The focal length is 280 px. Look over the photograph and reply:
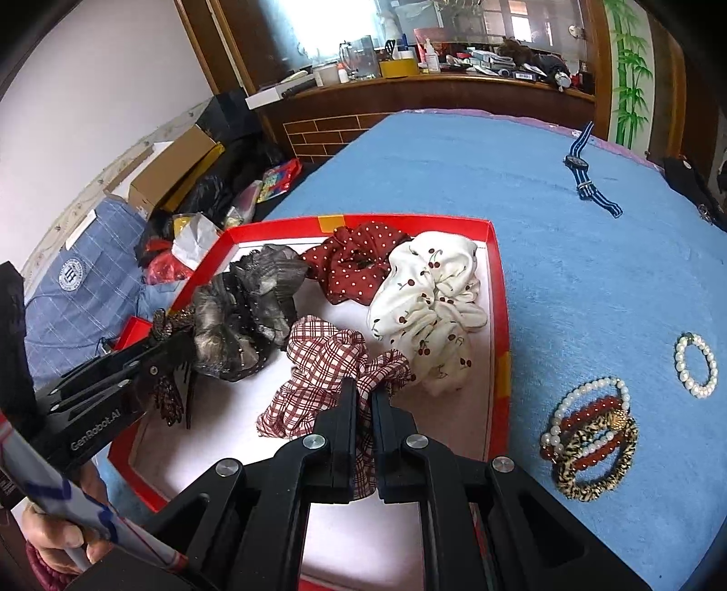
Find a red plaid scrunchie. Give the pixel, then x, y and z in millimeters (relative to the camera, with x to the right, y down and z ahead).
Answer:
(326,363), at (-16, 24, 132)

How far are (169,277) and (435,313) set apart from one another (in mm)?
890

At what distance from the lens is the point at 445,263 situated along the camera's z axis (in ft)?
0.47

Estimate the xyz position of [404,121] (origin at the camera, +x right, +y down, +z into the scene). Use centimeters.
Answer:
(9.5, -40.0, 47.5)

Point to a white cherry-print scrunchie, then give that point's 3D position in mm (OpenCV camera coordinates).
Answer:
(426, 295), at (35, -10, 143)

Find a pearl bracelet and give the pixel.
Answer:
[695,358]

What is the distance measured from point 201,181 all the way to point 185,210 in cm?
12.0

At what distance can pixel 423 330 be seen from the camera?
136 millimetres

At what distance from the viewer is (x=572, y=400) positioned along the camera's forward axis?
0.424 ft

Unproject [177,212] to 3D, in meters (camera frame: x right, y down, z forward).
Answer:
(-0.625, -0.351, 0.769)

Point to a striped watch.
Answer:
(581,171)

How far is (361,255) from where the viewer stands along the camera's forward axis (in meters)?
0.19

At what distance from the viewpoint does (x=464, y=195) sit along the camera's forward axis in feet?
0.90

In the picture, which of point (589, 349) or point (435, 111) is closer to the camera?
point (589, 349)

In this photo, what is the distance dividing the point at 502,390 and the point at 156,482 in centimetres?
25.4

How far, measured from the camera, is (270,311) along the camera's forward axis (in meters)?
0.17

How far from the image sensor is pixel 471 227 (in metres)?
0.20

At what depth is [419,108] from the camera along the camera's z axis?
612mm

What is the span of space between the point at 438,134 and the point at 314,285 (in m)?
0.38

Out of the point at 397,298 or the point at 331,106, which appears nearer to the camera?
the point at 397,298

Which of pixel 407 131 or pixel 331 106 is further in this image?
pixel 331 106

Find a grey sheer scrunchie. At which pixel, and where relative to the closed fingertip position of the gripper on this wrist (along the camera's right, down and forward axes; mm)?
(255, 308), offset (-68, -40, 42)

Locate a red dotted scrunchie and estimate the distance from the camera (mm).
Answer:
(354,264), 188 mm
